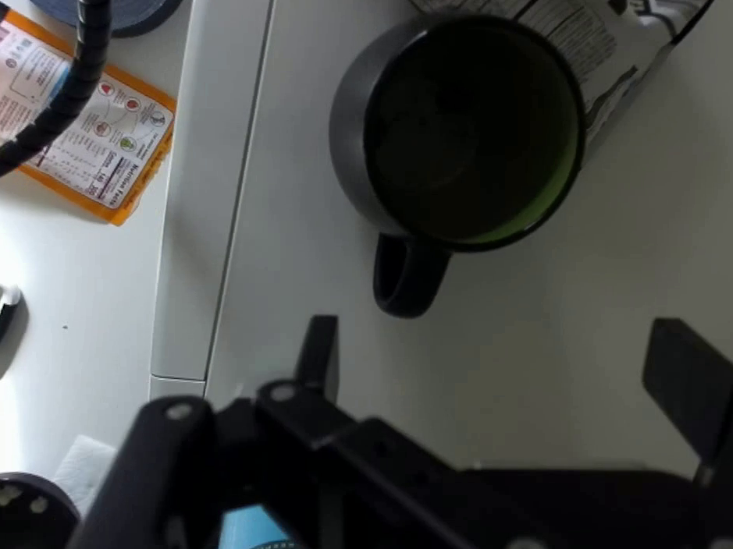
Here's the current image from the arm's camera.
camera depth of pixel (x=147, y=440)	101 millimetres
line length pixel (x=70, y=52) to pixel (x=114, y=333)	289 millimetres
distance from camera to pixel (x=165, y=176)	610 millimetres
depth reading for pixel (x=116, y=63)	574 millimetres
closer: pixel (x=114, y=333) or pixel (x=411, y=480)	Pixel (x=411, y=480)
